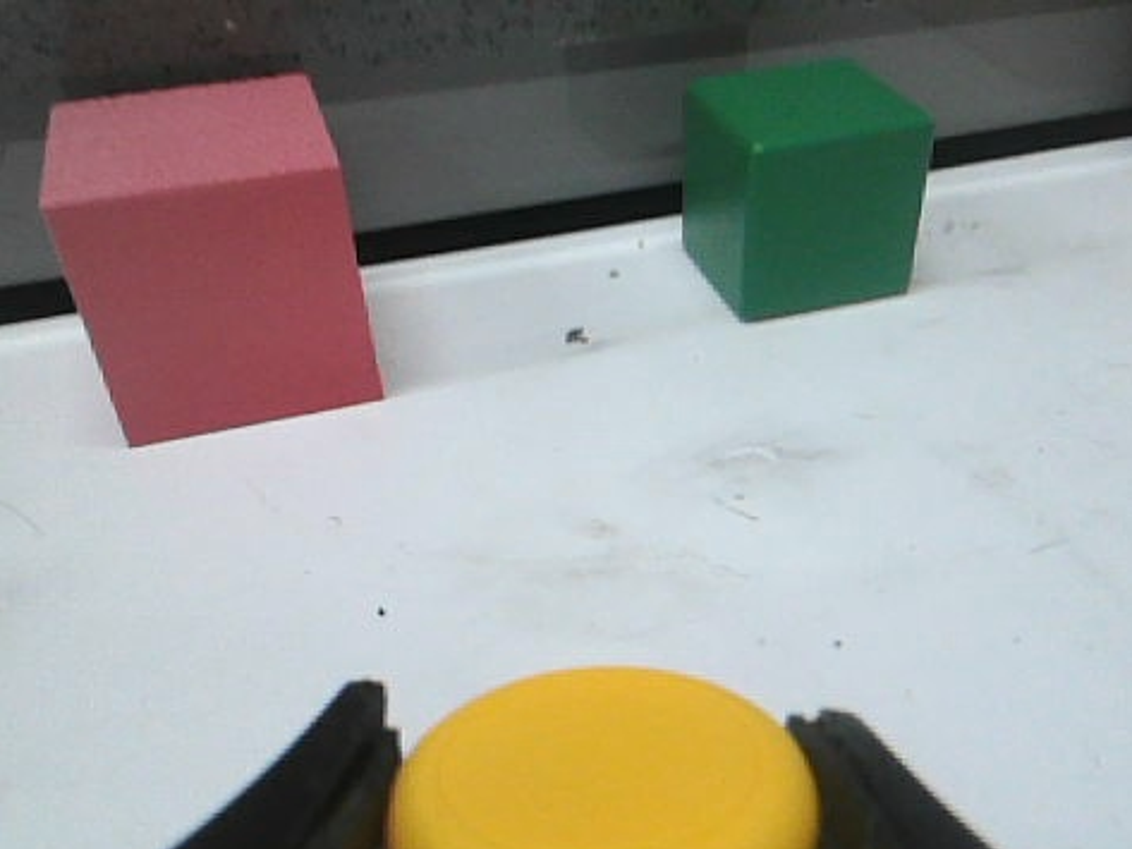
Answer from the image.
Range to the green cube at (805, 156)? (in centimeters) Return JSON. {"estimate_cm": 28.2}
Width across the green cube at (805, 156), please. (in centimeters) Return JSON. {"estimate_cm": 6.3}
